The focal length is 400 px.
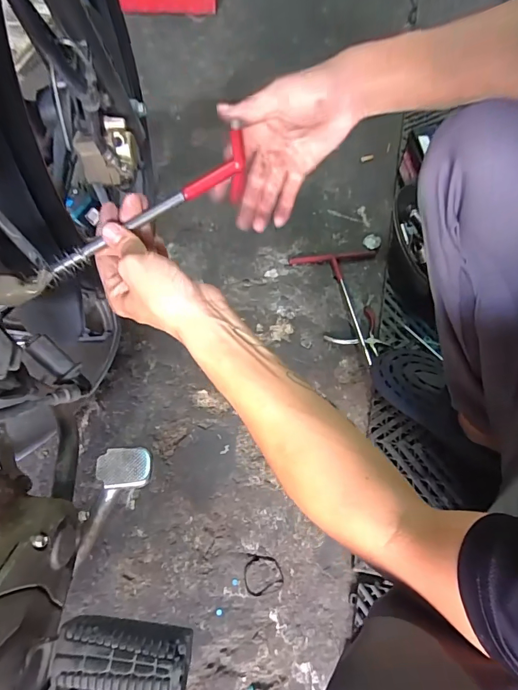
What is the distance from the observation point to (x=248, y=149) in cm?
45.8

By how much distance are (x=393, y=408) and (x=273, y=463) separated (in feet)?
1.391

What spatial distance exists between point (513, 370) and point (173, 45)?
4.432ft

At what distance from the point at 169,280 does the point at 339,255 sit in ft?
1.970

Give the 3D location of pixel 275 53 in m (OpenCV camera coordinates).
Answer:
(0.055, -0.783, 1.273)

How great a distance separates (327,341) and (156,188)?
1.785 feet

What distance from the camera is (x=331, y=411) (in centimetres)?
32.0

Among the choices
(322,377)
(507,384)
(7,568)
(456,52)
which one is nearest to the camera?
(7,568)

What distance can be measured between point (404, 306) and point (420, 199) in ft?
1.277

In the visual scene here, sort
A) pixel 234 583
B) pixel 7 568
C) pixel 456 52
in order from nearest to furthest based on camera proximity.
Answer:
pixel 7 568, pixel 456 52, pixel 234 583

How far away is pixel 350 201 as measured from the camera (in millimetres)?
984

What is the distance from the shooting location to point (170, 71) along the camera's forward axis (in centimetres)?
126.1

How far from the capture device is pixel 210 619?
50.8 cm

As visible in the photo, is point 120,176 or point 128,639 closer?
point 128,639

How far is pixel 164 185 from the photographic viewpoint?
39.58 inches

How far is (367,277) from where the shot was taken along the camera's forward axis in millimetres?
862

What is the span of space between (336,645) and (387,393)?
1.286 feet

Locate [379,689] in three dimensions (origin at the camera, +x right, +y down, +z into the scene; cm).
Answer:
(6.7, 19.1, 18.9)

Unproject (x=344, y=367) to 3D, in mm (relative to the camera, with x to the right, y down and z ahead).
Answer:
(160, 52, 735)

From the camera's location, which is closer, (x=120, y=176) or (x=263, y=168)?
(x=263, y=168)

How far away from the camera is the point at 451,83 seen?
381 mm

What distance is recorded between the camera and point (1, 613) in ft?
0.793

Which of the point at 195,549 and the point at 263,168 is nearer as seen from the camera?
the point at 263,168
